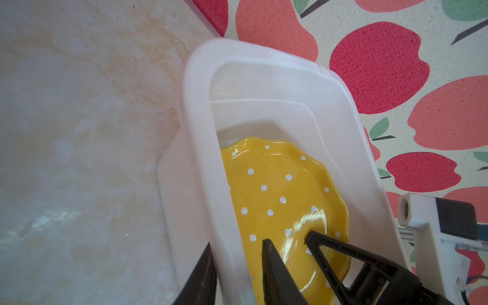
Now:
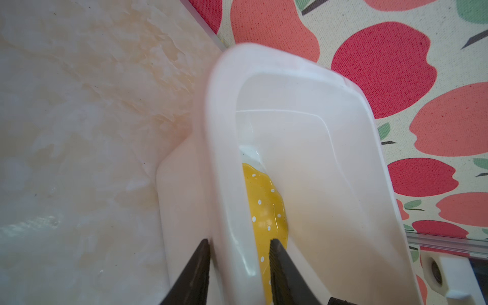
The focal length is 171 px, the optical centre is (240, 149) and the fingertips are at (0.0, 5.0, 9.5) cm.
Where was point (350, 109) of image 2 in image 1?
[330, 96]
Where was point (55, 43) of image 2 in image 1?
[91, 48]
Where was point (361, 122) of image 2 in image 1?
[342, 108]
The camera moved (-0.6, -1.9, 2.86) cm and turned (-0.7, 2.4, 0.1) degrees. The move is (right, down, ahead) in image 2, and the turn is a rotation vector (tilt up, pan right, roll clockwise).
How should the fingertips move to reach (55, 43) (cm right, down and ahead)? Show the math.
Same point in image 1: (91, 48)
Lens distortion: small
With the camera's turn undone = (91, 48) rotated by (0.7, -2.4, -0.1) degrees = (77, 41)
Disparity in x = 77 - 55 = 22 px
Pixels from centre = 77 - 240 = -163 px
Depth = (focal length * move right - pixels from centre * move ahead) / disparity = (171 * (-0.6) - (-163) * 2.86) / 22 = (-102.6 - (-466.18)) / 22 = 363.58 / 22 = 16.5 cm
Right of the camera: about -18.0 cm
Down from the camera: about -9.6 cm
Offset = (right, down, depth) - fingertips = (-18.0, -9.6, 16.5) - (0.0, 5.0, 9.5) = (-18.0, -14.6, 7.0) cm
Would the fingertips close on that exact spot? no
